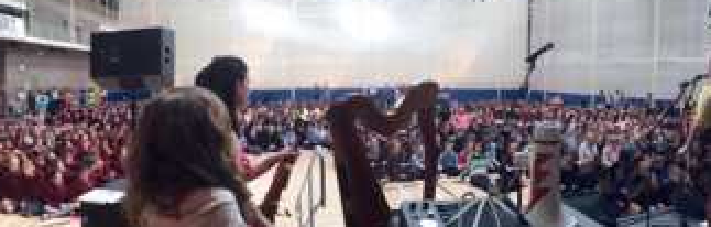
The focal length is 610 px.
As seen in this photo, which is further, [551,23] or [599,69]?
[551,23]

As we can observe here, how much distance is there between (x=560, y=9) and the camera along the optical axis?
25219 millimetres

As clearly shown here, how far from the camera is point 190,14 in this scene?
2919cm

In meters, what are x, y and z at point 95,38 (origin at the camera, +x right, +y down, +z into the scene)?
(-1.67, -0.51, 4.57)

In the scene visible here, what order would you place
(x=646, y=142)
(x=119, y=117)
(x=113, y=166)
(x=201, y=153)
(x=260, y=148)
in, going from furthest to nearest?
(x=119, y=117) > (x=260, y=148) > (x=113, y=166) > (x=646, y=142) > (x=201, y=153)

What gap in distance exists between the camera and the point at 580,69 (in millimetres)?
23156

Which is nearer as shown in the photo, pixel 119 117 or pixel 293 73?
pixel 119 117

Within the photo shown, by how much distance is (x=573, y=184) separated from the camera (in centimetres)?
755

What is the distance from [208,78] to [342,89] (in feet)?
84.1

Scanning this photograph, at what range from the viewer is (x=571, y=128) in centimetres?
1072

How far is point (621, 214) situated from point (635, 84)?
49.5ft

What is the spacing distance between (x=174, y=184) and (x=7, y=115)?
84.5 ft

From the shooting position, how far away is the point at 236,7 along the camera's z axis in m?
28.6

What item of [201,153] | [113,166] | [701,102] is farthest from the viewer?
[113,166]

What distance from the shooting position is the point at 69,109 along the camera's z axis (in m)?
23.8

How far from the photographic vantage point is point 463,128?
13889mm

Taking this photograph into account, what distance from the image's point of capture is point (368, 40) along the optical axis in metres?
28.4

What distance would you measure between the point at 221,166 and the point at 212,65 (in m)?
1.45

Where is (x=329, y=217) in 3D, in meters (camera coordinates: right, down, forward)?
(-0.25, 1.27, 7.72)

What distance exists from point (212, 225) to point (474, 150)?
955cm

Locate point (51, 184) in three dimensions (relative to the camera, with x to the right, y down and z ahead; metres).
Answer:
(-3.75, 0.90, 8.89)

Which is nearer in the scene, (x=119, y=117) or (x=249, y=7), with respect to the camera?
(x=119, y=117)

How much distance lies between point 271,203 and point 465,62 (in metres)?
26.2
